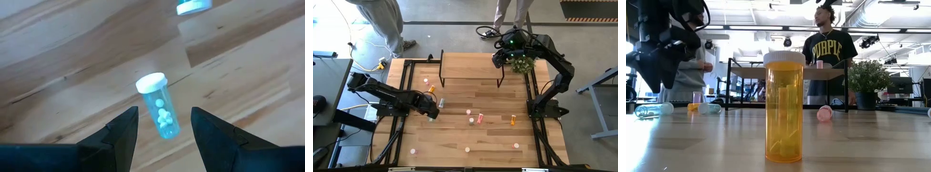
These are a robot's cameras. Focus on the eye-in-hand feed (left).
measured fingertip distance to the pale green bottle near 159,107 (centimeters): 4
